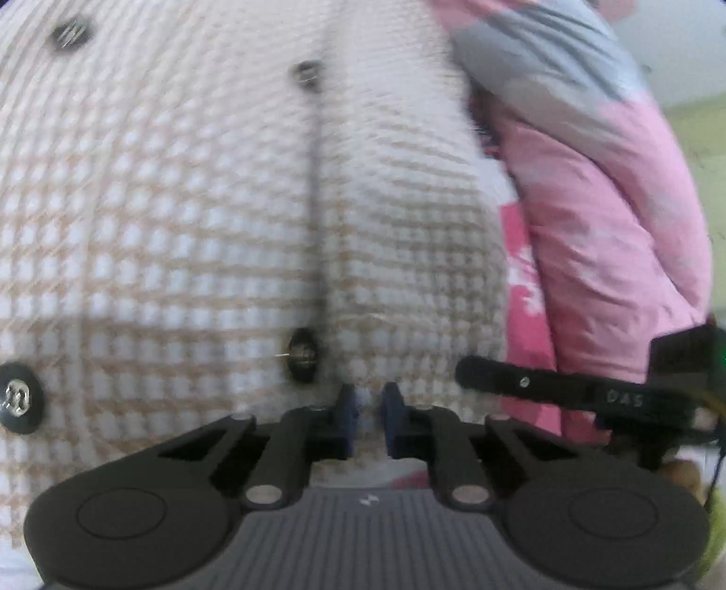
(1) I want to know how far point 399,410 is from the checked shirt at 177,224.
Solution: ~0.107 m
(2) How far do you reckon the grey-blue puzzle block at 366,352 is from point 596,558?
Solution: No grey-blue puzzle block in view, so I can't say.
